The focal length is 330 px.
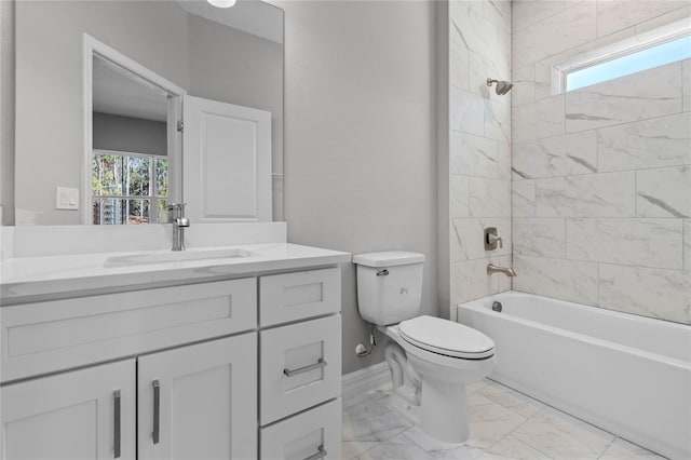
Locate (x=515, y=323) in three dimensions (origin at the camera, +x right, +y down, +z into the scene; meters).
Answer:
(0.99, 0.54, 1.94)

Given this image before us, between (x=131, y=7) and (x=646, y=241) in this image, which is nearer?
(x=131, y=7)

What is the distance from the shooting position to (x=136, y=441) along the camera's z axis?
80 centimetres

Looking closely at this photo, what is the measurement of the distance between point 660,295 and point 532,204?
0.93m

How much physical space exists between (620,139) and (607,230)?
1.89ft

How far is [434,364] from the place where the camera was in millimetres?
1438

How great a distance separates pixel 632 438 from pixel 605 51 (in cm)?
229

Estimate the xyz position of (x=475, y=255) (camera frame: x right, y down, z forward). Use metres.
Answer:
(0.93, 0.18, 2.38)

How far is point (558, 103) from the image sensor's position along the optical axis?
238 cm

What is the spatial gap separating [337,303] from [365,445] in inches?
31.8

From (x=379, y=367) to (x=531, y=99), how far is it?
2265 mm

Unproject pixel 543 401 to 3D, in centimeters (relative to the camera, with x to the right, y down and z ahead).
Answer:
(108, 93, 182)

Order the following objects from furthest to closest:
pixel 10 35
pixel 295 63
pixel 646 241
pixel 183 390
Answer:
pixel 646 241, pixel 295 63, pixel 10 35, pixel 183 390

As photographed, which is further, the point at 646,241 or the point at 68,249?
the point at 646,241

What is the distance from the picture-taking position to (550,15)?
8.05 feet

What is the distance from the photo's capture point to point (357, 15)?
74.4 inches

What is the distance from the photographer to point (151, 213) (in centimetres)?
132

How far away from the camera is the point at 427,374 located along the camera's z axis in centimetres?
153

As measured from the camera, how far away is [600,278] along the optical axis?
2.21 metres

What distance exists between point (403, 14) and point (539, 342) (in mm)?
2115

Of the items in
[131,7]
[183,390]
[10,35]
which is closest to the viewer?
[183,390]

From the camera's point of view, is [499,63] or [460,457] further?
[499,63]

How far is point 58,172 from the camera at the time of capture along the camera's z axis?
3.72 feet
